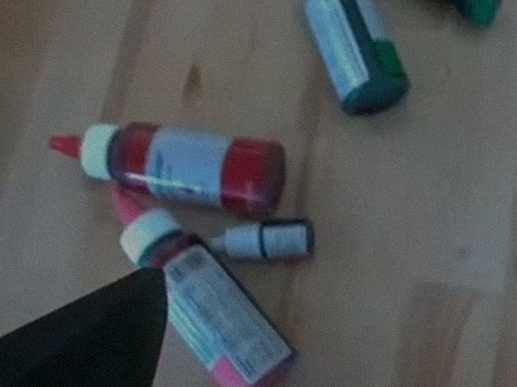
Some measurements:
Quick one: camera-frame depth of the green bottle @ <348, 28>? approximately 268 mm
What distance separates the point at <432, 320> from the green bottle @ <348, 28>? approximately 140 mm
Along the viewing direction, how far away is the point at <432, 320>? approximately 262 mm
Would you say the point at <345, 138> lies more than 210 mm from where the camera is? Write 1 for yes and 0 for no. 1
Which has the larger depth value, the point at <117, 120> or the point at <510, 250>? the point at <117, 120>
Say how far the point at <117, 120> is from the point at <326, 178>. approximately 119 mm
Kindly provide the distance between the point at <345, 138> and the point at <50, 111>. approximately 164 mm
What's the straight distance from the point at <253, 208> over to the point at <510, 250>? approximately 119 mm
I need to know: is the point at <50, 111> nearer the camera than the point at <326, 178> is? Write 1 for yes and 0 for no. 0
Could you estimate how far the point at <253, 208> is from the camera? approximately 269 mm
